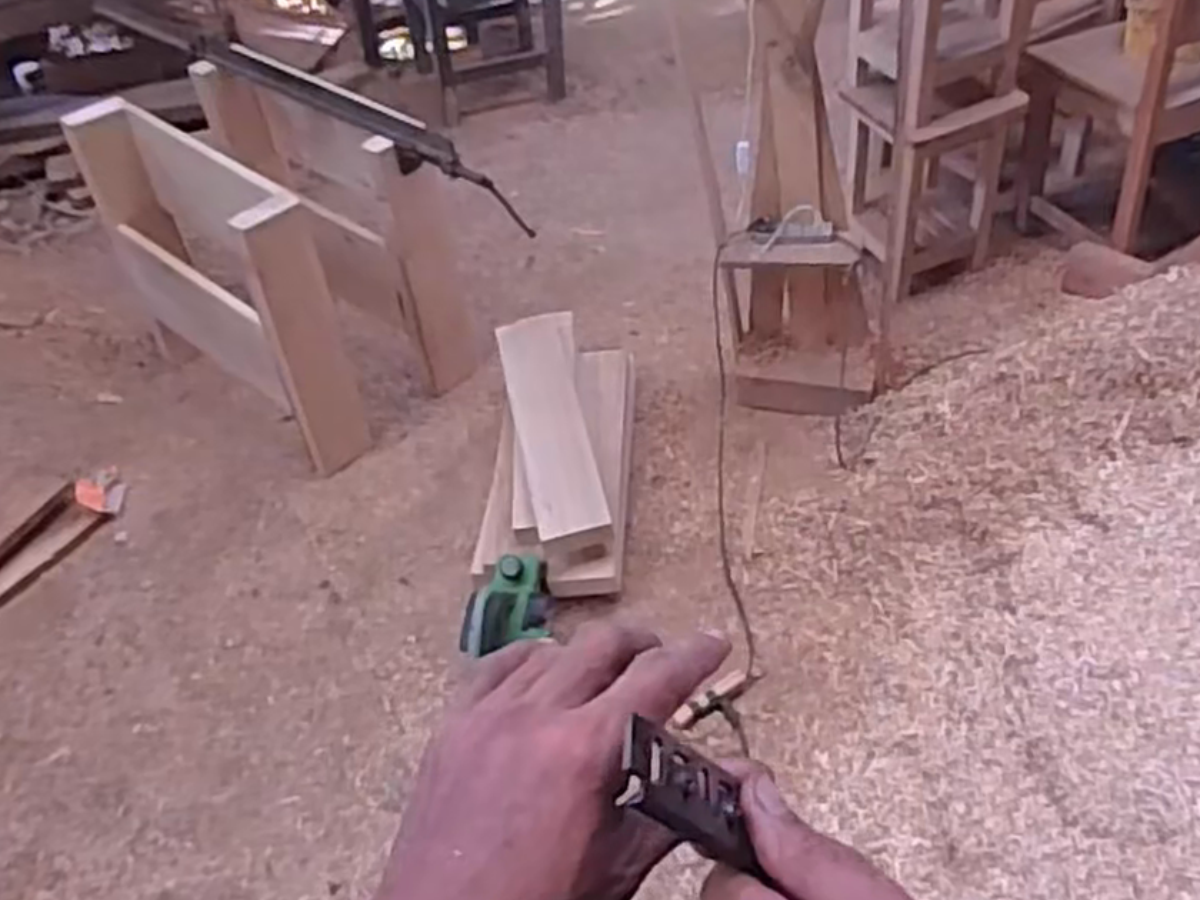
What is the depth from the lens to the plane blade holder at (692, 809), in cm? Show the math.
Opposite edges: (621, 789), (769, 879)
Actual size across the line of sight ≈ 6.0 cm
Size in the image = √((769 - 621)² + (879 - 789)²) = 173 px
Focal length ≈ 1020 px
Distance from the camera = focal length × actual size / size in the image = 1020 × 6.0 / 173 = 35.4 cm
